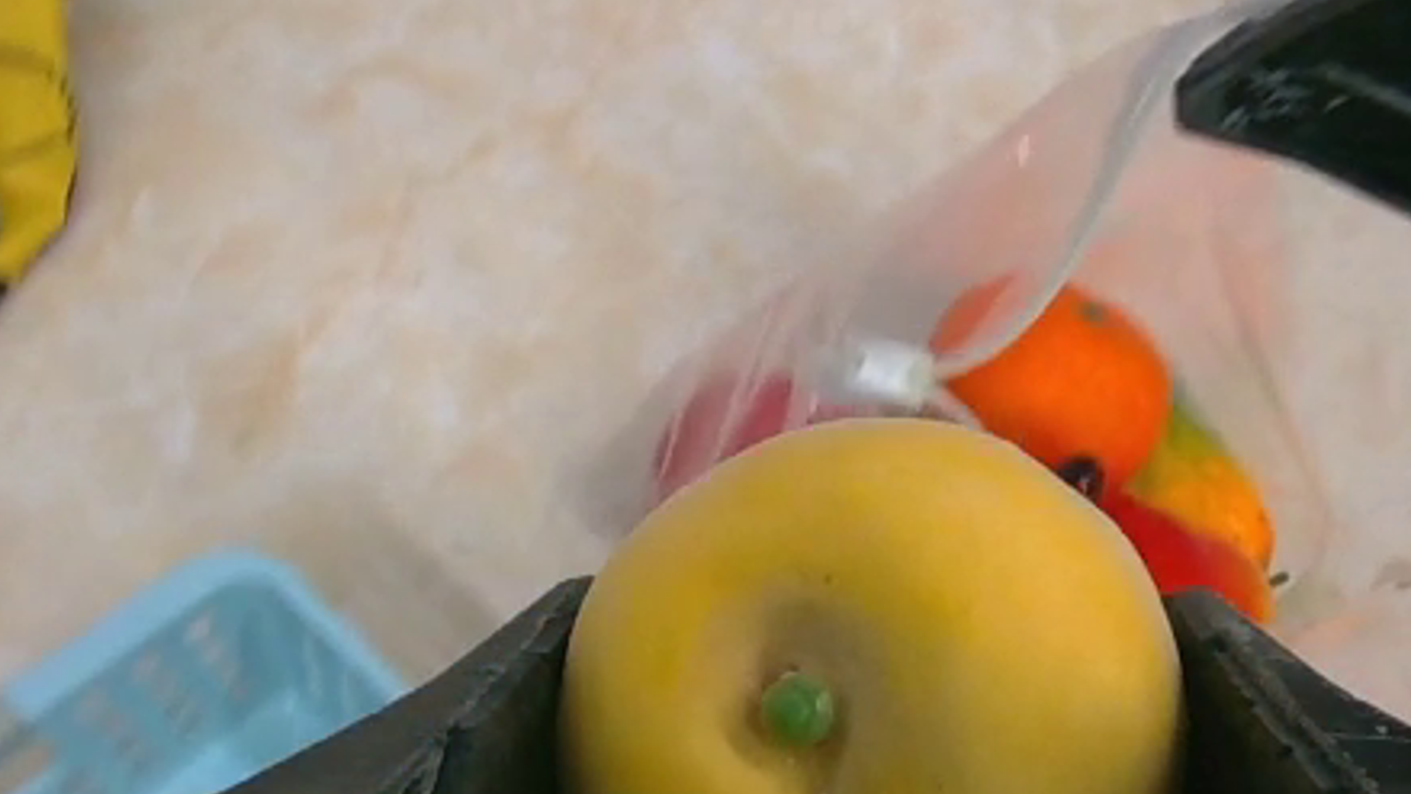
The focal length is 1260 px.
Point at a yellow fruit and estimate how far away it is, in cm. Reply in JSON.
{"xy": [866, 715], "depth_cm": 10.6}
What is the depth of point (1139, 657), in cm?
11.2
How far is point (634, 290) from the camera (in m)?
0.486
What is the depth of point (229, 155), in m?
0.467
